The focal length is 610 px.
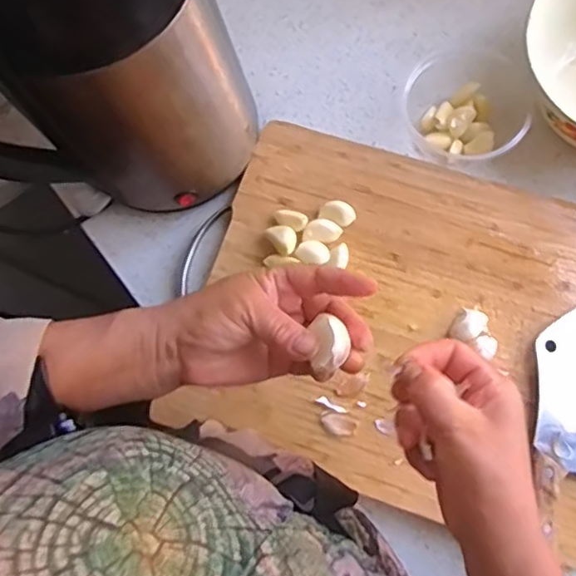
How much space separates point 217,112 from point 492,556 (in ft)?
1.166

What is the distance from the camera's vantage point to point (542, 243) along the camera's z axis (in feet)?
1.698

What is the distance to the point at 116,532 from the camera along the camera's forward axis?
0.245m

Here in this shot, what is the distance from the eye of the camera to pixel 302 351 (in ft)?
1.209

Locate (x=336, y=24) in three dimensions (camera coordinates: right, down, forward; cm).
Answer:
(5.1, -28.1, 62.3)

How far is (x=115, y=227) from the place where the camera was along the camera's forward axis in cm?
59.7

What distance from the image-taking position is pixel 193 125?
46.7 cm

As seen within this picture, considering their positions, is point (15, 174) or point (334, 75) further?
point (334, 75)

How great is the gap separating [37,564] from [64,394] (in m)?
0.166

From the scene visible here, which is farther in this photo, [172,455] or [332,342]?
[332,342]

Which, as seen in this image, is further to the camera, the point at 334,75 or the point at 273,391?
the point at 334,75

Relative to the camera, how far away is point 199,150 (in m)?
0.500

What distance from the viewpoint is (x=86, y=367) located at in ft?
1.254

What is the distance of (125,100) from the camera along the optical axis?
415mm

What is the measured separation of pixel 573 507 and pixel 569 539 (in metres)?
0.024

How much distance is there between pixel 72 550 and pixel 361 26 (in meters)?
0.553

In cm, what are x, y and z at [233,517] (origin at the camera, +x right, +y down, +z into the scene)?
(-2.2, 9.9, 28.1)

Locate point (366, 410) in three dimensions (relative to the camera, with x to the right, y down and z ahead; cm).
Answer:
(6.7, 10.0, 51.0)

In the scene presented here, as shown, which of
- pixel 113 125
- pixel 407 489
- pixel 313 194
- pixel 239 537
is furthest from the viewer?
pixel 313 194

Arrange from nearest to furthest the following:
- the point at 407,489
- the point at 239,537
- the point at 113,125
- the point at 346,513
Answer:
1. the point at 239,537
2. the point at 346,513
3. the point at 113,125
4. the point at 407,489

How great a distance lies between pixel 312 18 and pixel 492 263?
1.072 ft

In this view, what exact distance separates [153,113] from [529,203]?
331mm

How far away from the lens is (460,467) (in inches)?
12.71
